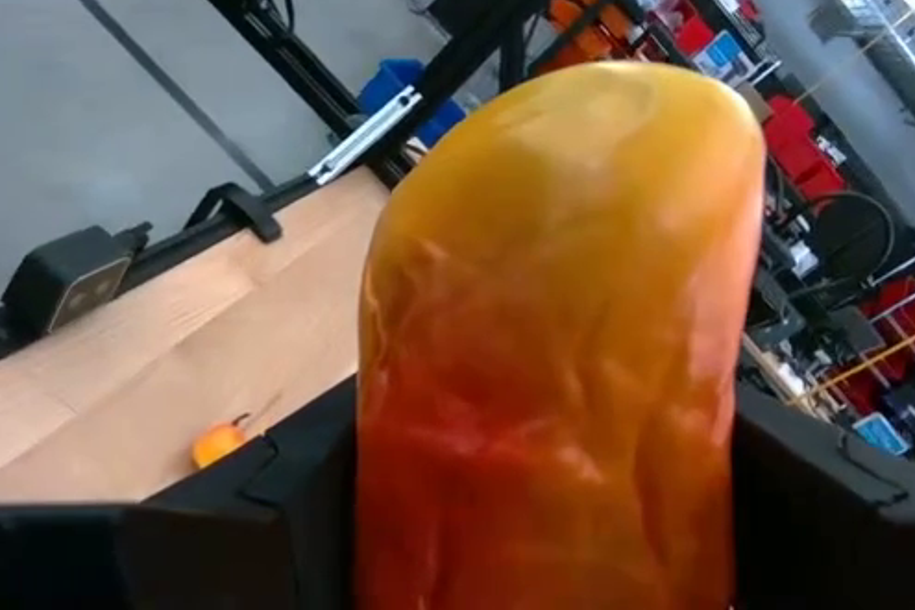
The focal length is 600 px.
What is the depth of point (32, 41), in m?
1.621
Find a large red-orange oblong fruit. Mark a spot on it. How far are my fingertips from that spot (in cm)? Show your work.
Where the fingertips would meet: pixel (526, 383), depth ≈ 10.9 cm
Large red-orange oblong fruit: pixel (562, 257), depth ≈ 6.8 cm
Ahead = object depth - fingertip depth = 6.8 - 10.9 = -4.1 cm
Right of the fingertips ≈ 0.0 cm
Down from the fingertips ≈ -2.1 cm
Straight-line distance = √(ahead² + right² + down²) = √((-4.1)² + 0.0² + (-2.1)²) = 4.6 cm
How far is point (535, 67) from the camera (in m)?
2.853
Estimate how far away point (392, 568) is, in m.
0.071
